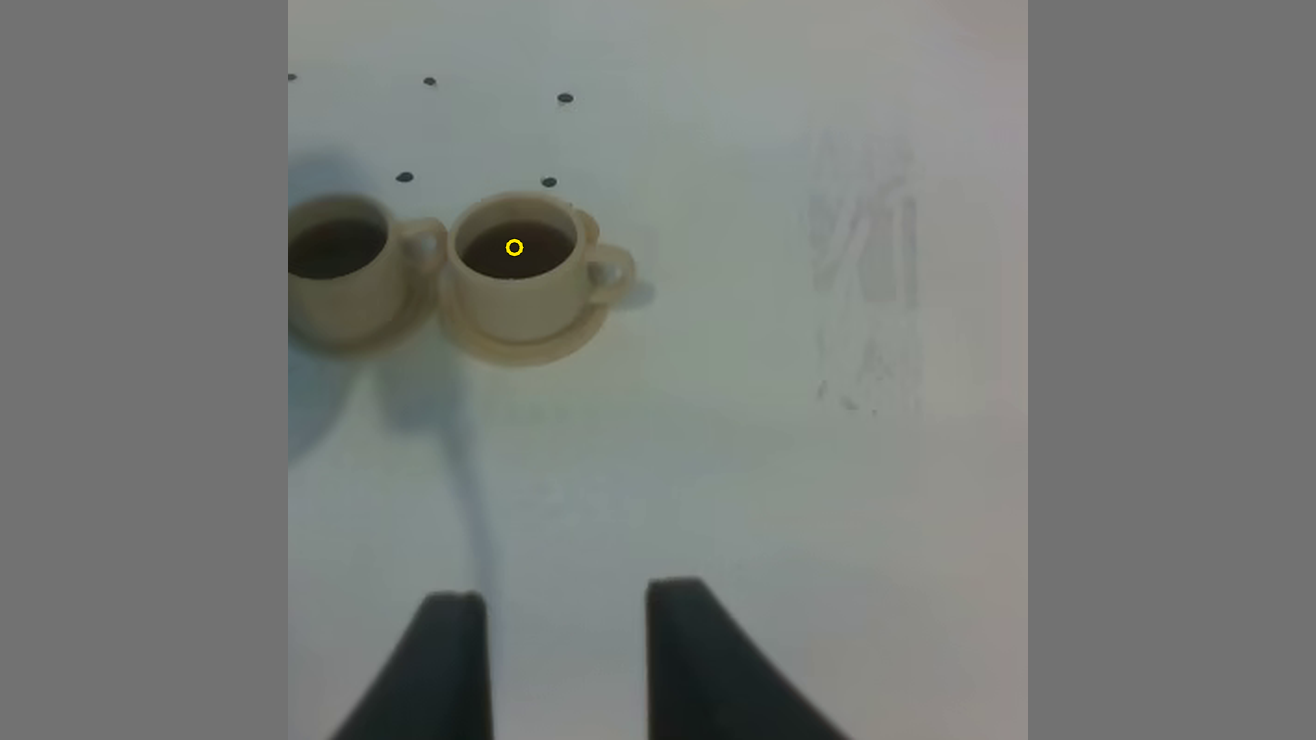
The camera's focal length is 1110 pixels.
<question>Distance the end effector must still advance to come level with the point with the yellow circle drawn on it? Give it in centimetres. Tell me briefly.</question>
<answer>Still 30.7 centimeters.</answer>
